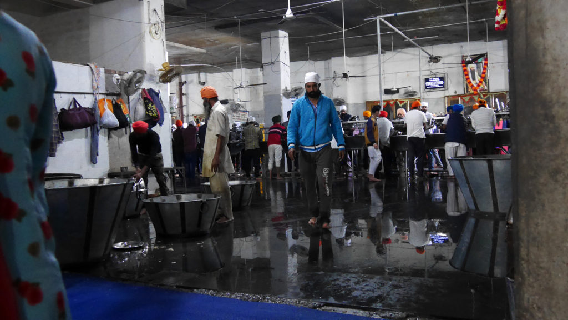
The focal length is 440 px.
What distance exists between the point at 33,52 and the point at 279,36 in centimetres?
1656

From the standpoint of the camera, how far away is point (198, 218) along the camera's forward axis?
200 inches

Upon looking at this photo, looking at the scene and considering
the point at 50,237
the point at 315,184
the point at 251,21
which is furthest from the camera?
the point at 251,21

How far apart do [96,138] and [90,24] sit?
3.68m

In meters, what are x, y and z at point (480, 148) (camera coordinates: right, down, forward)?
(4.21, -0.26, 9.52)

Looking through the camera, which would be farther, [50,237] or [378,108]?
[378,108]

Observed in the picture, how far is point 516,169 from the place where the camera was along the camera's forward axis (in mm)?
1958

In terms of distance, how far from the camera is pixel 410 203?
6.98m

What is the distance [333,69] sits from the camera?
2316cm

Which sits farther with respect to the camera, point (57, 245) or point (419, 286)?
point (57, 245)

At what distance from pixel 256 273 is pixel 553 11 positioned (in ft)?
8.77

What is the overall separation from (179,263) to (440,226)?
2969 millimetres

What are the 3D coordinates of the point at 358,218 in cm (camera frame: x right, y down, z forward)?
(98, 77, 587)

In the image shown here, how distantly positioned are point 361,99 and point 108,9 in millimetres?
15197

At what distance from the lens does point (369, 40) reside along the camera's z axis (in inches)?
770

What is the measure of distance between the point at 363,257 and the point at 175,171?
11.6 m

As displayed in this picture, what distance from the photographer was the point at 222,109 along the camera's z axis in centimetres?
554

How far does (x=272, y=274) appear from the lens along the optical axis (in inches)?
139

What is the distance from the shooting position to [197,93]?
1025 inches

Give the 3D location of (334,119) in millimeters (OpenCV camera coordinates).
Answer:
(600, -482, 5242)

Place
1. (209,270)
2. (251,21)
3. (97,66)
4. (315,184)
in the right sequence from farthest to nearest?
(251,21) → (97,66) → (315,184) → (209,270)

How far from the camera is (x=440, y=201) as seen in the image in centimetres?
705

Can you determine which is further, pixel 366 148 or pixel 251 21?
pixel 251 21
